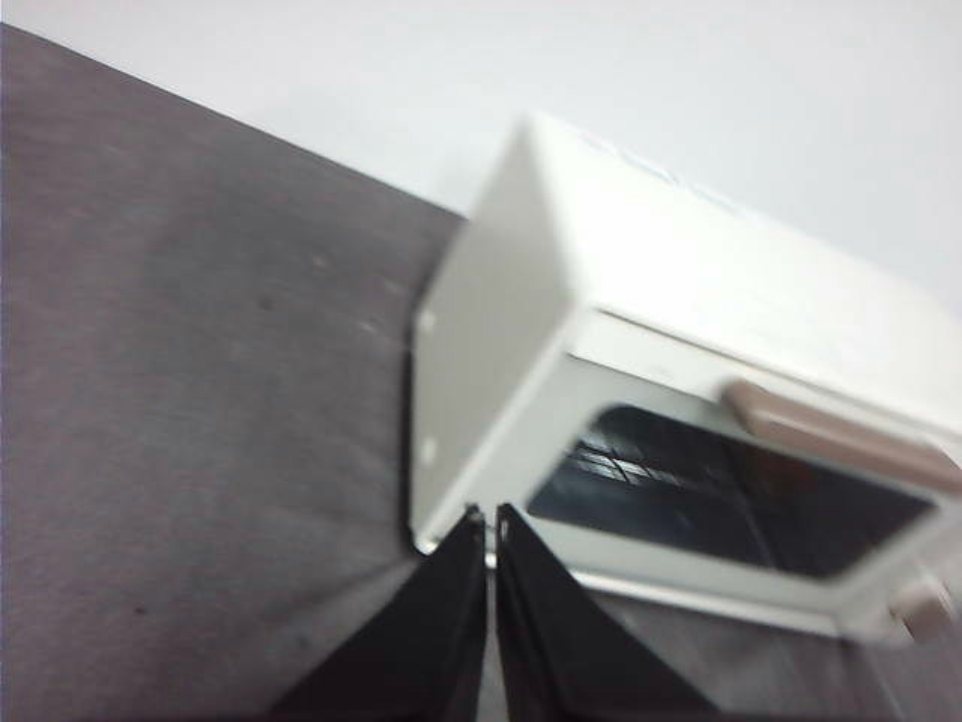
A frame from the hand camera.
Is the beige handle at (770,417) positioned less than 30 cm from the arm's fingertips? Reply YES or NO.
YES.
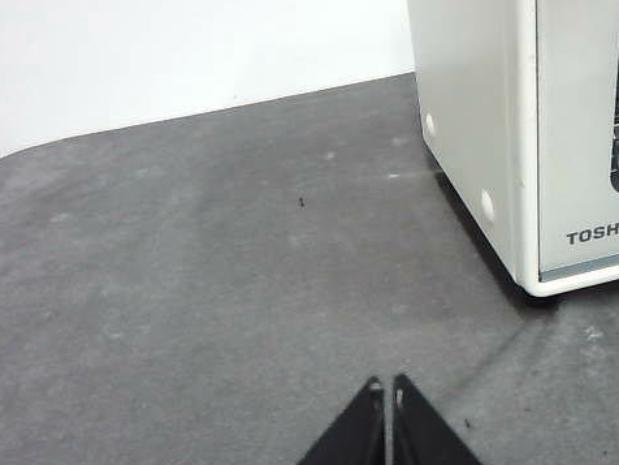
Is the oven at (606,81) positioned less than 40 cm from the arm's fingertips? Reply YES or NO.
YES.
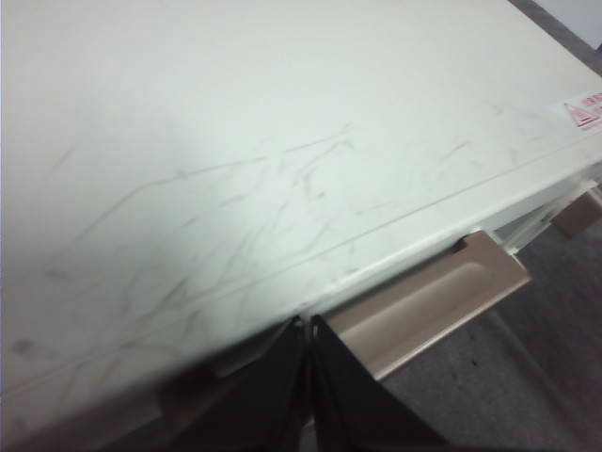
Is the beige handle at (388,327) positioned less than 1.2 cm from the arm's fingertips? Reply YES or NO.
NO.
